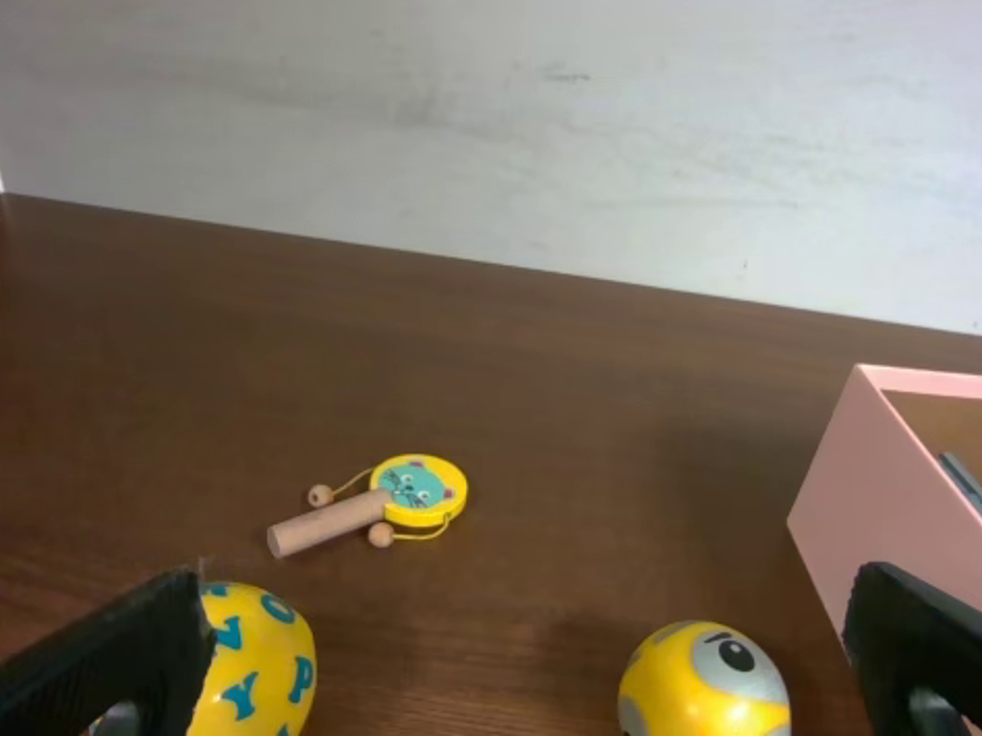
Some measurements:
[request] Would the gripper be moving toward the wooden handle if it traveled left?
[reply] Yes.
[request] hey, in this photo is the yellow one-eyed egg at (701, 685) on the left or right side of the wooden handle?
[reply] Right.
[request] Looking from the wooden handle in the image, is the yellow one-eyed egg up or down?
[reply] Down.
